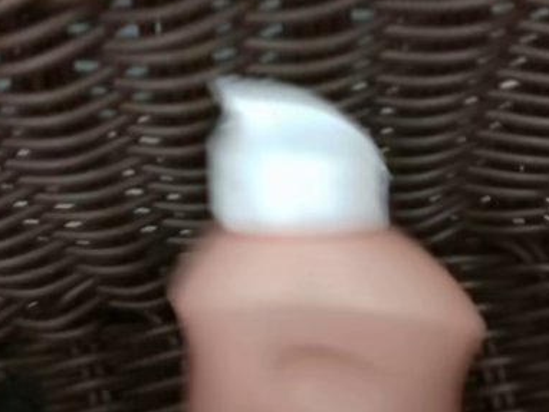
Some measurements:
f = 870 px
[INFO] viewer distance to the spot at pixel column 519, row 42: 16.1 cm
[INFO] more distant: the spot at pixel column 17, row 369 or the spot at pixel column 325, row 395: the spot at pixel column 17, row 369
[INFO] the spot at pixel column 82, row 236 depth value: 18.2 cm
[INFO] depth at the spot at pixel column 536, row 201: 19.9 cm
[INFO] farther target (the spot at pixel column 286, row 276, the spot at pixel column 115, row 256): the spot at pixel column 115, row 256
[INFO] the spot at pixel column 325, row 395 to the spot at pixel column 115, row 256 straight line: 6.6 cm
